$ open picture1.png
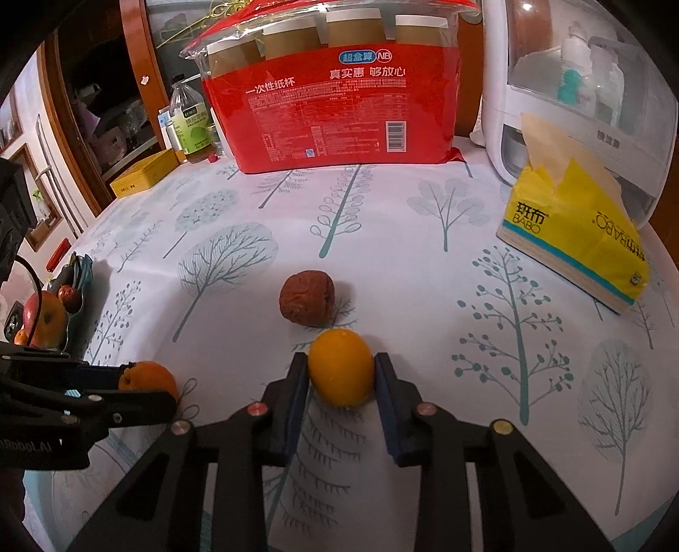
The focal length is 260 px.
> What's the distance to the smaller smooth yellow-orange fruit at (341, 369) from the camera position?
approx. 103 mm
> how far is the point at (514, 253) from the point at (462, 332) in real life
approx. 90 mm
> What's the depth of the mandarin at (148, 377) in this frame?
approx. 106 mm
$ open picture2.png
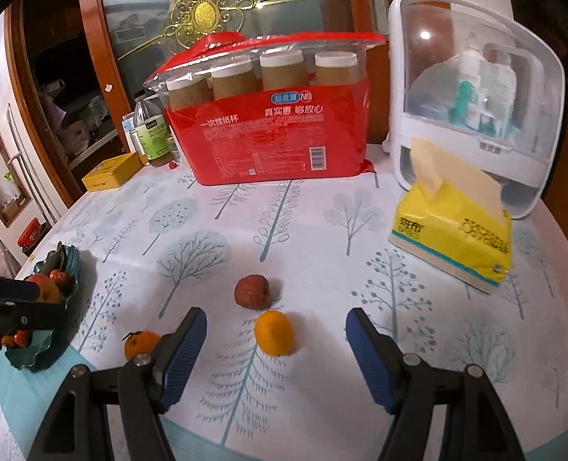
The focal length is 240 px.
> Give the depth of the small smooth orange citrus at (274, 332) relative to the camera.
approx. 164 mm
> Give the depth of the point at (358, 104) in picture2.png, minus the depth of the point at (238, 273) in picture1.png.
83 mm
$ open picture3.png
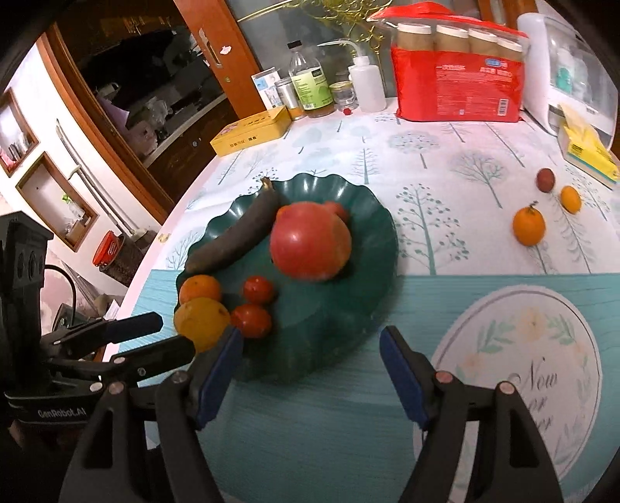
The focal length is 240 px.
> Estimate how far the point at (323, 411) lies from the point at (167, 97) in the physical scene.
approx. 2266 mm
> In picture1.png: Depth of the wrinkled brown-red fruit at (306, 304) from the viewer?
approx. 131 mm
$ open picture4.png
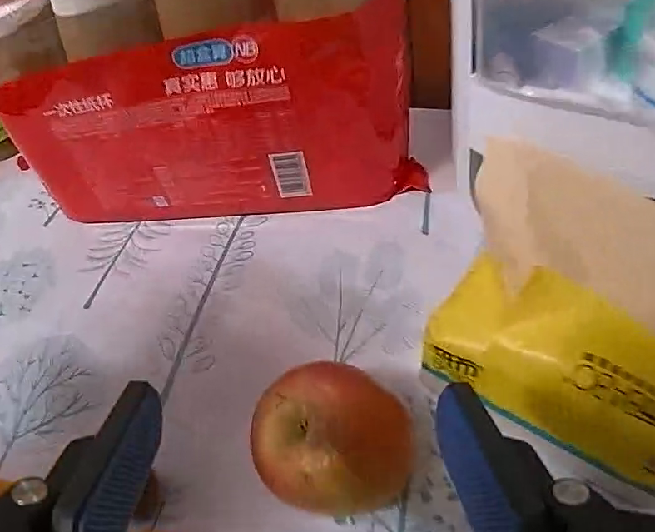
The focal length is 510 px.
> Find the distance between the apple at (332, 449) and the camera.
approx. 177 mm
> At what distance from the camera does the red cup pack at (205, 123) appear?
approx. 292 mm
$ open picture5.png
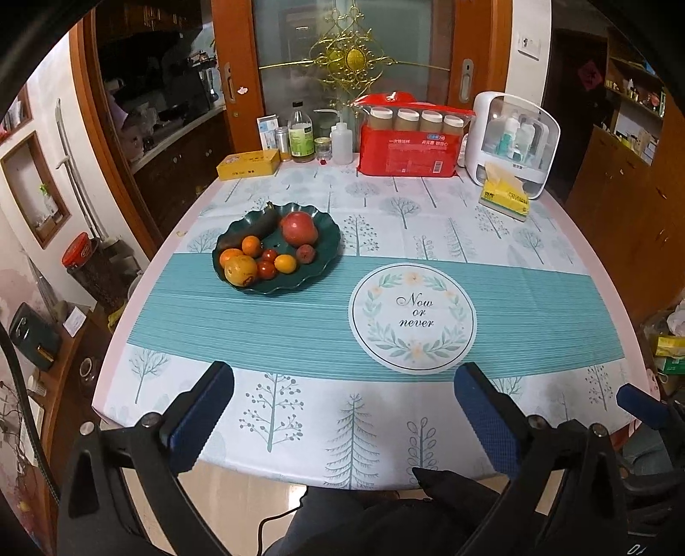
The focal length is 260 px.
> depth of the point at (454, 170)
approx. 665 mm
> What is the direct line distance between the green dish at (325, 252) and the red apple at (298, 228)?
approx. 64 mm
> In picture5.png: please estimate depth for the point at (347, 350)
approx. 354 mm
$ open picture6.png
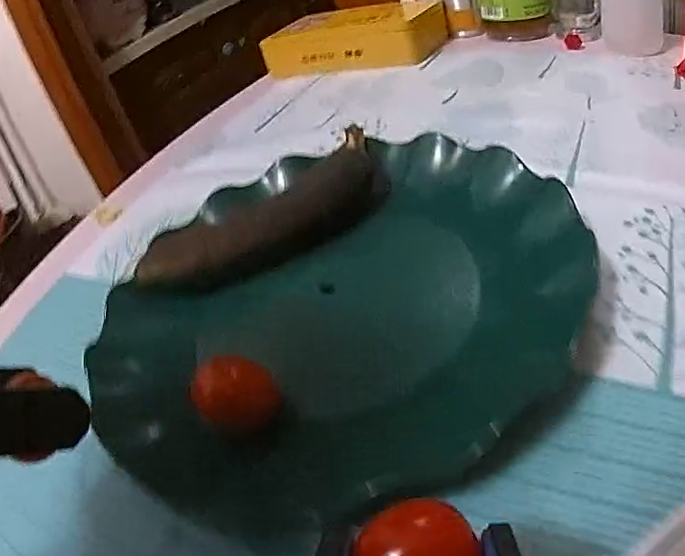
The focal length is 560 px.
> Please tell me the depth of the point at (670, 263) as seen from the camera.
approx. 227 mm
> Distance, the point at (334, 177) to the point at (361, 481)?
approx. 179 mm
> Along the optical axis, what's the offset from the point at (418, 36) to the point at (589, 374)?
approx. -313 mm
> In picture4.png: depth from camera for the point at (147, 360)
approx. 281 mm
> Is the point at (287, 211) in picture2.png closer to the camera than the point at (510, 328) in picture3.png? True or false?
false
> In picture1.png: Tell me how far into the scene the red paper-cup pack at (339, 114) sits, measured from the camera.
approx. 224 mm
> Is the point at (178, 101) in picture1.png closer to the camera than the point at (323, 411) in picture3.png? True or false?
false
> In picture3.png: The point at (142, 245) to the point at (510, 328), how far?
approx. 1536 mm
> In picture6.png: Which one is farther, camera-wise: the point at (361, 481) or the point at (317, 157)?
the point at (317, 157)
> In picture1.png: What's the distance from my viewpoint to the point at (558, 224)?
approx. 128 mm
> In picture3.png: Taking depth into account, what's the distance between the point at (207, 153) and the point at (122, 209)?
approx. 670 mm
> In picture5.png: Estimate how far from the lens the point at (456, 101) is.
approx. 617 mm
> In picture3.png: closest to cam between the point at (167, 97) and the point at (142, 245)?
the point at (142, 245)
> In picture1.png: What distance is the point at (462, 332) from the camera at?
approx. 135 mm
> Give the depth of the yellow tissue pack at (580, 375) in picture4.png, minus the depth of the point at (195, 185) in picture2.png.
-222 mm
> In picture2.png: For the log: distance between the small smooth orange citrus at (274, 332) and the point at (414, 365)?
approx. 115 mm
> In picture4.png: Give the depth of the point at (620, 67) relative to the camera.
approx. 244 mm
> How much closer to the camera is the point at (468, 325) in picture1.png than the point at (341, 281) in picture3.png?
70 mm
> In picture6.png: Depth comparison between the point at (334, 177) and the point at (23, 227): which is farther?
the point at (23, 227)
